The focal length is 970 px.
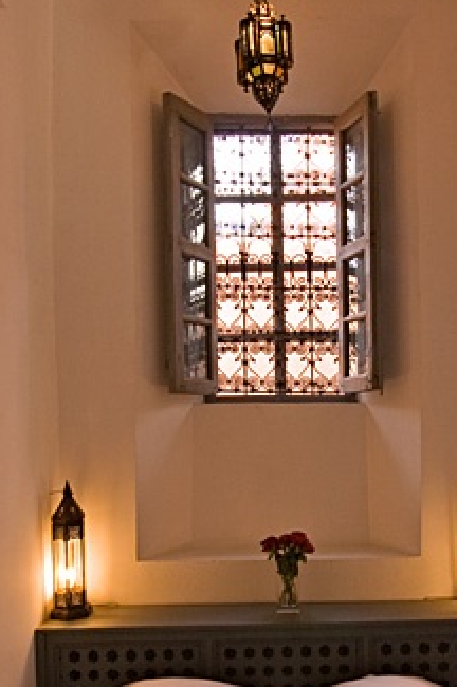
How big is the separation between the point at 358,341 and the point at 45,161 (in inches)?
63.8

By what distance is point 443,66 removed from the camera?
4.02 meters

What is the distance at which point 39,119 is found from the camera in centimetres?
389

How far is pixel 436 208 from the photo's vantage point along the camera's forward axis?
4030 millimetres

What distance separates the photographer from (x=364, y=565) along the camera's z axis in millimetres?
4011

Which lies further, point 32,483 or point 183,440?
point 183,440

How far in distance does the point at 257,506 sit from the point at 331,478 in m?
0.37

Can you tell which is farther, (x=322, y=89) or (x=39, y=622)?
(x=322, y=89)

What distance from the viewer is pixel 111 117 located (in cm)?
409

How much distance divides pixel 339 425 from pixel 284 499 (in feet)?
1.41

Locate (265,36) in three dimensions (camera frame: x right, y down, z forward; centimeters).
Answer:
(13, -105, 330)

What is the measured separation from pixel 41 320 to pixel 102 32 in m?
1.26

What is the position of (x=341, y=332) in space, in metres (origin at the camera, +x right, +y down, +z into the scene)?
(0.55, -0.05, 4.71)

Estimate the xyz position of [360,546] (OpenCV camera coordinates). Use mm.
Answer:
(604, 923, 4444)

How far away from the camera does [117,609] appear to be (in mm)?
3958

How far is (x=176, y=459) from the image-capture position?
449 centimetres

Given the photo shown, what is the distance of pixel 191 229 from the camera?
4556 millimetres

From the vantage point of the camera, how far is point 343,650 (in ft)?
12.0

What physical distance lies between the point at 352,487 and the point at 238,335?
94 cm

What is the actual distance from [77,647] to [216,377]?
1544mm

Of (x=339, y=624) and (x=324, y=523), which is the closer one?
(x=339, y=624)
